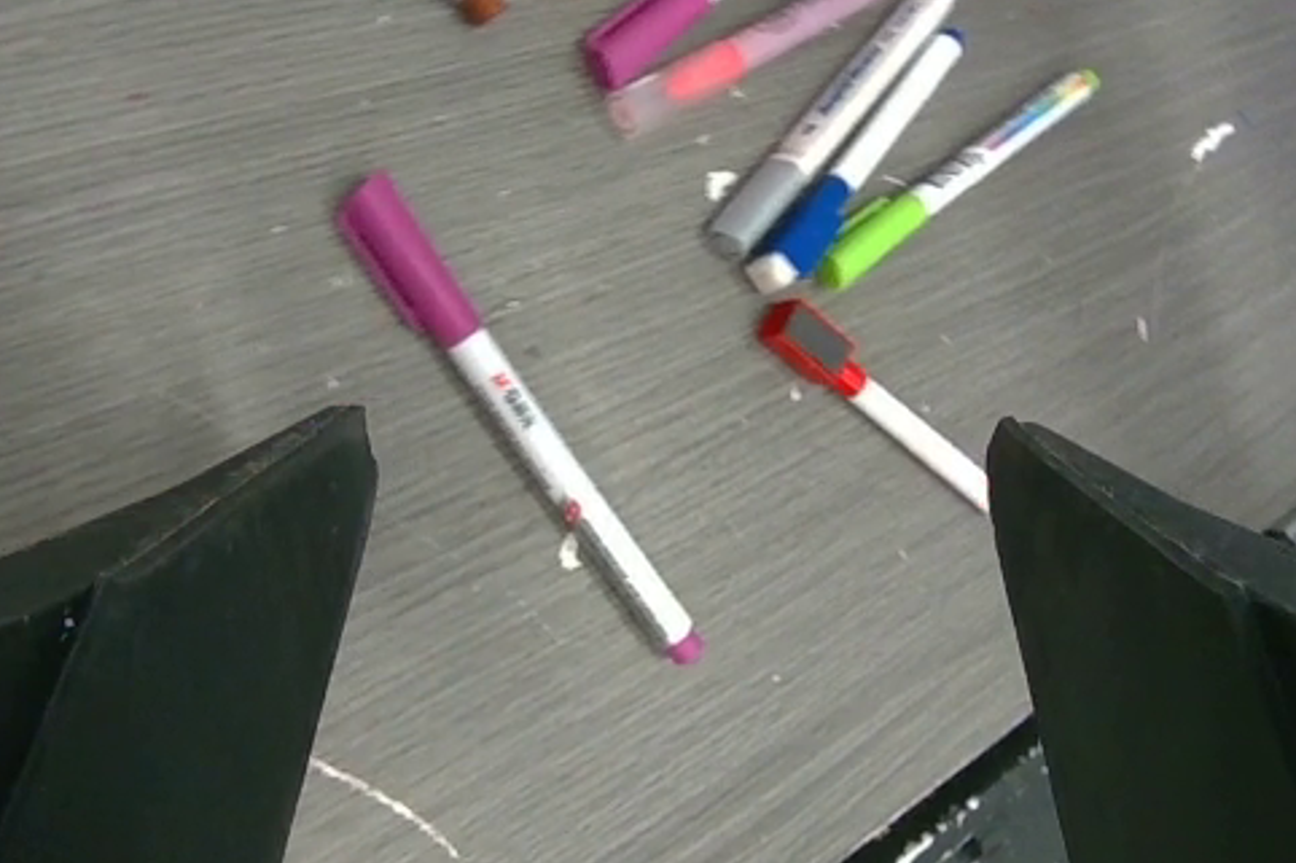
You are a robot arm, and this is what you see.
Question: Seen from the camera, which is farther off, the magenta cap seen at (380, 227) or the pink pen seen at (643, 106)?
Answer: pink pen

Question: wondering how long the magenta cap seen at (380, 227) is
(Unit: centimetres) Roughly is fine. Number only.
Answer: 4

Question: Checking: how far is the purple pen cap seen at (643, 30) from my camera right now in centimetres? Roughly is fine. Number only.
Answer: 27

